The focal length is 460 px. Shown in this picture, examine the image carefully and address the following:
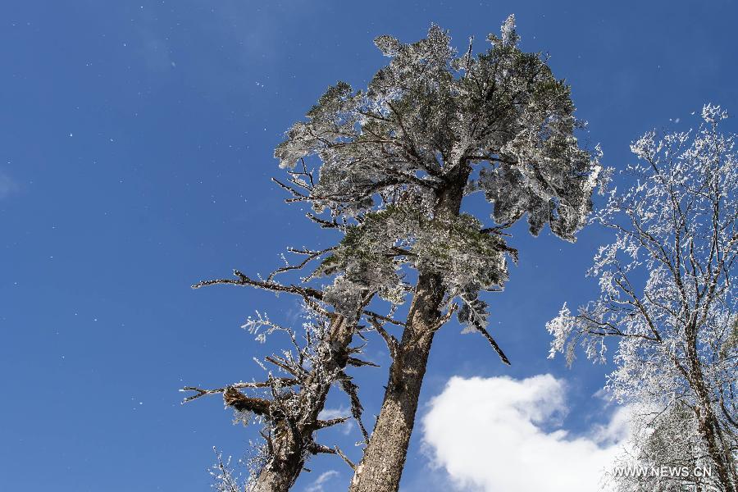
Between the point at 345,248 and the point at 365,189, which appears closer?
the point at 345,248

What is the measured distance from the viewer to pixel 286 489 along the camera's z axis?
8195mm

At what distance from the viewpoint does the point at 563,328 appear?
9.80 metres

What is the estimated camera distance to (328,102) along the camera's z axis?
9055 mm

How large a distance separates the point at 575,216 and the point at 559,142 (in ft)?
4.53

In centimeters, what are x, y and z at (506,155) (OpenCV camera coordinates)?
(265, -175, 880)

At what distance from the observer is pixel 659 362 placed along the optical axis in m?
9.09

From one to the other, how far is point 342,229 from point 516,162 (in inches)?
140

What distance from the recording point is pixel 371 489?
5344mm

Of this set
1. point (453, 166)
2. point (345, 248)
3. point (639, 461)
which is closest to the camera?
point (345, 248)

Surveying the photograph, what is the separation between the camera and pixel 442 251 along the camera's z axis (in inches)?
249

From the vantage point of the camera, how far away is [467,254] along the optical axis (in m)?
6.18

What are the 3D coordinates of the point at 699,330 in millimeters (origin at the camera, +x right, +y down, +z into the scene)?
(6470, 1643, 8930)

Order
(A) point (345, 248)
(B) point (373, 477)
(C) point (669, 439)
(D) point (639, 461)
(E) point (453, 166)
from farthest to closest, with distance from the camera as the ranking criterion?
(D) point (639, 461) → (C) point (669, 439) → (E) point (453, 166) → (A) point (345, 248) → (B) point (373, 477)

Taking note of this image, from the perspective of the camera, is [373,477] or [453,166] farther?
[453,166]

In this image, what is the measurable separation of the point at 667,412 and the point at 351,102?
29.9 feet

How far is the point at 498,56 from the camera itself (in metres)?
8.33

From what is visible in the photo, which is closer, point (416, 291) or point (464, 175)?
point (416, 291)

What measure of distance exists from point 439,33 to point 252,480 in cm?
981

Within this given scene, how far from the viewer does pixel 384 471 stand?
5480 millimetres

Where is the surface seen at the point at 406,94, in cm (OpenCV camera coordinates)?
(74, -299, 903)

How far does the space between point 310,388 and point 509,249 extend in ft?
14.9

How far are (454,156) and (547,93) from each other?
76.1 inches
